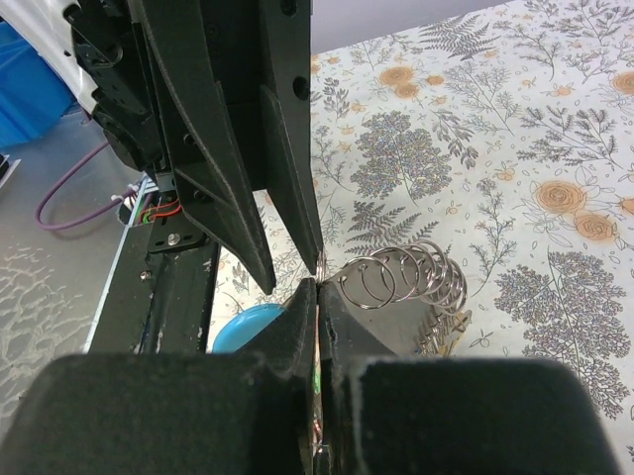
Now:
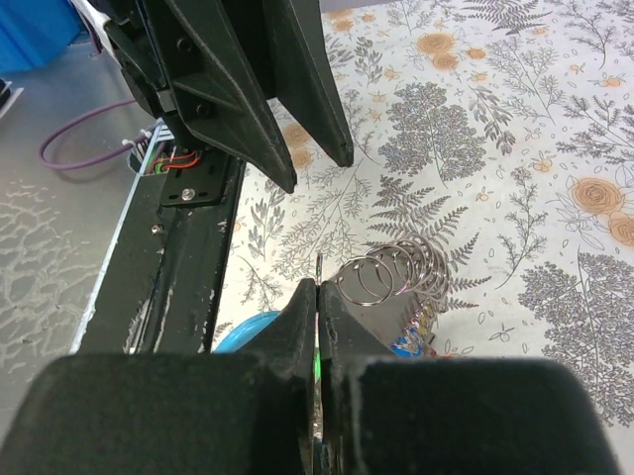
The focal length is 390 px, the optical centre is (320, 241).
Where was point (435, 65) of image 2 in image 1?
[397, 95]
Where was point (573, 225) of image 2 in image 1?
[540, 226]
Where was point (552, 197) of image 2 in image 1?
[517, 203]
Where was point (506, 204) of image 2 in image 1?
[475, 214]
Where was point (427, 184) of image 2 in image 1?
[398, 204]
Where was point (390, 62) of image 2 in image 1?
[356, 97]
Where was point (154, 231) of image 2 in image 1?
[142, 277]
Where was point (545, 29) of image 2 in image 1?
[496, 51]
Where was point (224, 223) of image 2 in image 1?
[209, 262]
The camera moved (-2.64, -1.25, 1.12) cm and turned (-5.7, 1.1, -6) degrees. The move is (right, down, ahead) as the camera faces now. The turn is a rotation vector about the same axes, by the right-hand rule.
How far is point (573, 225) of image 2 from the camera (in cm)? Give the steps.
Same point in image 1: (540, 226)
Lens distortion: small
Without the rotation = (540, 226) rotated by (5.7, -1.1, 6) degrees = (534, 210)
Disparity in x = 534 - 573 = -39 px
Pixels from centre = 534 - 320 = 214 px
Depth = (focal length · move right - pixels from centre · move ahead) / disparity = (390 · (-2.64) - 214 · 1.12) / (-39) = (-1029.6 - 239.68) / (-39) = -1269.28 / (-39) = 32.5 cm
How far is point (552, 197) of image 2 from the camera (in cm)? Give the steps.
Same point in image 1: (517, 203)
Lens distortion: small
Without the rotation = (517, 203) rotated by (5.7, -1.1, 6) degrees = (515, 185)
Disparity in x = 515 - 552 = -37 px
Pixels from centre = 515 - 320 = 195 px
Depth = (focal length · move right - pixels from centre · move ahead) / disparity = (390 · (-2.64) - 195 · 1.12) / (-37) = (-1029.6 - 218.4) / (-37) = -1248 / (-37) = 33.7 cm
